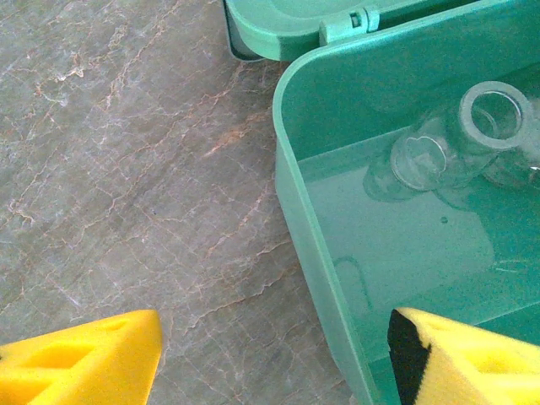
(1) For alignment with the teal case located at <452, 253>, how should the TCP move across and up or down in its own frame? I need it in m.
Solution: Shift 0.124m to the right and 0.056m down.
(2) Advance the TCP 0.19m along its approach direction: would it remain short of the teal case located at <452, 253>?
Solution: no
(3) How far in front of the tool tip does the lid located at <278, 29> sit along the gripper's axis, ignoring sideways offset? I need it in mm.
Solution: The lid located at <278, 29>: 72mm.
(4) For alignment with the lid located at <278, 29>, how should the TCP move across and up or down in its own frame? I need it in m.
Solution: It's 0.003m to the right and 0.077m up in the gripper's frame.
